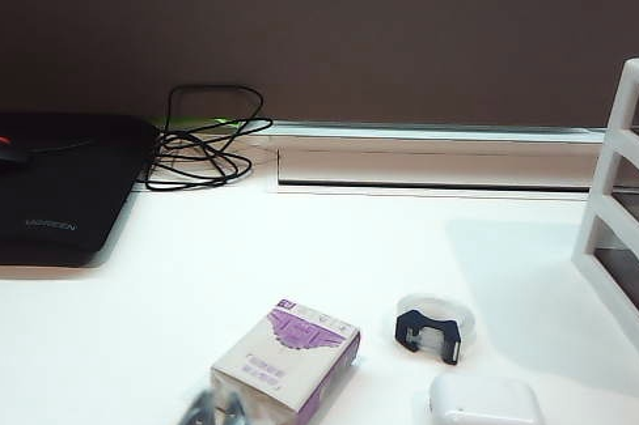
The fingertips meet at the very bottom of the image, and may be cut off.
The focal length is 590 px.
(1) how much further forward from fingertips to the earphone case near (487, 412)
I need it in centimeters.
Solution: 14.4 centimeters.
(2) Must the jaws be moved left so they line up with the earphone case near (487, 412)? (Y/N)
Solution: N.
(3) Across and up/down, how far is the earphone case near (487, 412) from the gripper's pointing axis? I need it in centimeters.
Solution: Right by 11.4 centimeters, then down by 17.1 centimeters.
